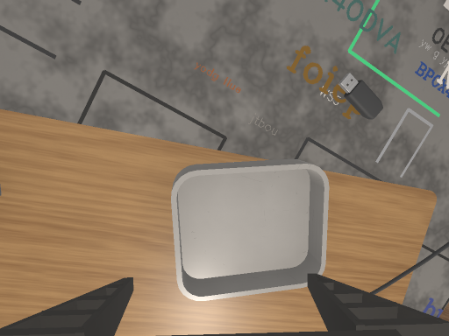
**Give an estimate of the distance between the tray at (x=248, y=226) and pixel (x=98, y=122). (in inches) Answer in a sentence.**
distance from the tray at (x=248, y=226) to pixel (x=98, y=122) is roughly 6.1 in

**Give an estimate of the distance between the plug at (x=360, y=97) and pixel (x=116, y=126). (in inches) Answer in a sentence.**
distance from the plug at (x=360, y=97) to pixel (x=116, y=126) is roughly 8.2 in

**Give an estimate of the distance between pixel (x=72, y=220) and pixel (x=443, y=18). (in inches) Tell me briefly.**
distance from pixel (x=72, y=220) to pixel (x=443, y=18) is roughly 14.6 in

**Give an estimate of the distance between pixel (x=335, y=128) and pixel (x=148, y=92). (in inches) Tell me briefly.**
distance from pixel (x=335, y=128) to pixel (x=148, y=92) is roughly 6.6 in

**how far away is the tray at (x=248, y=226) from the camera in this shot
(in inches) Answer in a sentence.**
The distance between the camera and the tray at (x=248, y=226) comes out to 9.2 in.

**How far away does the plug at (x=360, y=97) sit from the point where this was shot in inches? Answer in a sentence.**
From the lens, the plug at (x=360, y=97) is about 8.7 in away.

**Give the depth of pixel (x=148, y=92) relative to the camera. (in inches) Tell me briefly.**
From the lens, pixel (x=148, y=92) is about 8.0 in away.

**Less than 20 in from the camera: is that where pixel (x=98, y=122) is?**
yep

